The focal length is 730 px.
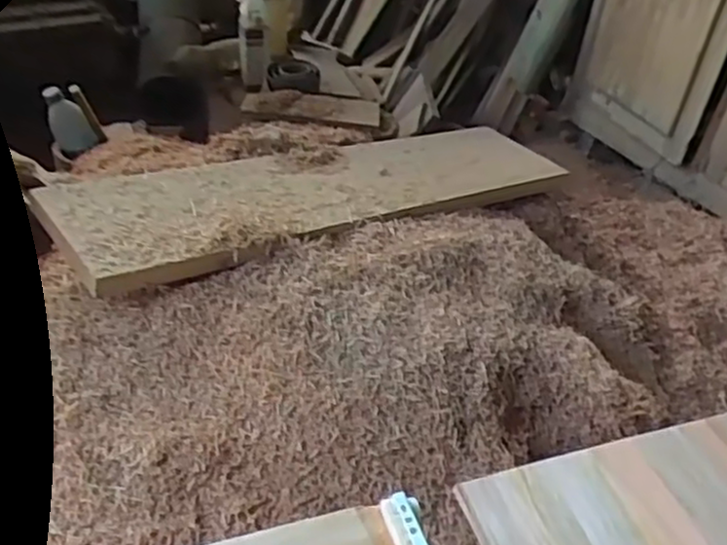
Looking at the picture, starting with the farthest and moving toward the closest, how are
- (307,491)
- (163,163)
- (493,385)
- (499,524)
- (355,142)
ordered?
(355,142)
(163,163)
(493,385)
(307,491)
(499,524)

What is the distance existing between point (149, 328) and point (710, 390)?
3.431 ft

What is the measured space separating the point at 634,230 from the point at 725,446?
3.674 feet

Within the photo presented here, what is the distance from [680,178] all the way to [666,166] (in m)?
0.077

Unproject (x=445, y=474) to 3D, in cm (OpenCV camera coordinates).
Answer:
(11.3, 27.9, 100.8)

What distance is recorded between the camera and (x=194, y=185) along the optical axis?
1.282 metres

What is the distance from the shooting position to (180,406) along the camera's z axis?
0.975m

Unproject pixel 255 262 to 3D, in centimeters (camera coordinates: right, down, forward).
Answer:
(-16.9, -1.6, 114.3)

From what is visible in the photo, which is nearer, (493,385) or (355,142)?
(493,385)

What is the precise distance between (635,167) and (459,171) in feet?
3.187

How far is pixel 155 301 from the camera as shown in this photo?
1090 mm

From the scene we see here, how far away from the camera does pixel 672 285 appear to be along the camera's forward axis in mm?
1618

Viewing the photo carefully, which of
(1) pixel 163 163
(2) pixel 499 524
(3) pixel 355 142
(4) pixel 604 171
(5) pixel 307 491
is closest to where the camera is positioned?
(2) pixel 499 524

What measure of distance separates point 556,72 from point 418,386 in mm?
1655

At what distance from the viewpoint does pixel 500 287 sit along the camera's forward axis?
4.046 ft

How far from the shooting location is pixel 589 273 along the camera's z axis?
1416 millimetres

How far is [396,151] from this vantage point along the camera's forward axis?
1.577 m

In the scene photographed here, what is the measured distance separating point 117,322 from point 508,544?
0.655 metres

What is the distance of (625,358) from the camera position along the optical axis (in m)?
1.334

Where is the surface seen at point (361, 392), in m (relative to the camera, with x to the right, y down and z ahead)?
(-0.003, 0.168, 1.020)

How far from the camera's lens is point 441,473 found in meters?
1.007

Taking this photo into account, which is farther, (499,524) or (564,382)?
(564,382)

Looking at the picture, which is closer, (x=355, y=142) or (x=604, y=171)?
(x=355, y=142)
